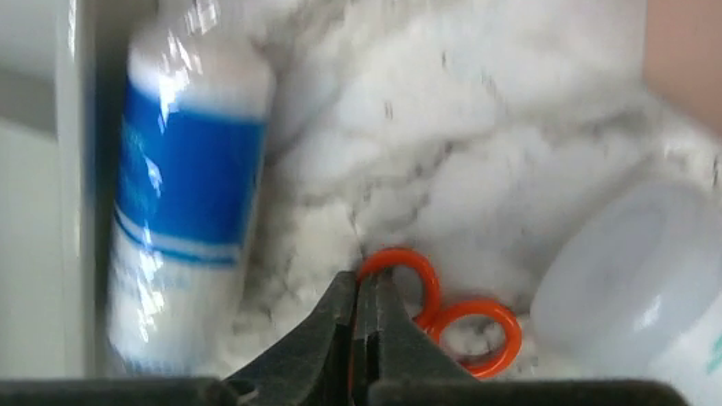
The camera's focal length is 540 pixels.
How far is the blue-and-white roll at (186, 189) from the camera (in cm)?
11.8
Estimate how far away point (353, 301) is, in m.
0.121
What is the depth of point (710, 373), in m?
0.093
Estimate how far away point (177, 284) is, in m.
0.123
